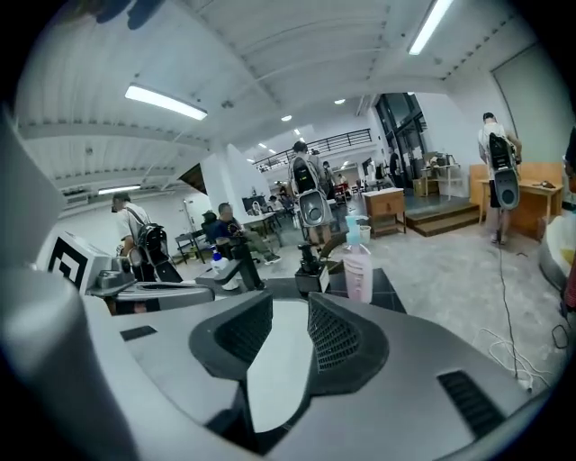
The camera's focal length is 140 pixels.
### What's the distance from my viewpoint to the point at x=237, y=186?
A) 5.62 metres
B) 3.00 metres
C) 10.51 metres
B

### Is the distance from the camera to the point at x=397, y=208 smaller than the distance from the camera to the point at x=247, y=268?
A) No
B) Yes
A

### depth of the point at x=174, y=150
A) 3.46 metres
B) 1.66 metres
C) 5.01 metres
D) 2.40 metres
D

### Report the depth value at the point at x=256, y=122.
A) 10.36 metres
B) 6.27 metres
C) 3.80 metres
D) 2.30 metres
D

### Which of the point at x=293, y=315 and the point at x=320, y=185 is at the front, depth-wise?
A) the point at x=320, y=185
B) the point at x=293, y=315
B

### Estimate how far the point at x=174, y=150 lies from the point at x=397, y=208 in the physical scene.
A) 10.28 metres
B) 4.74 metres
B

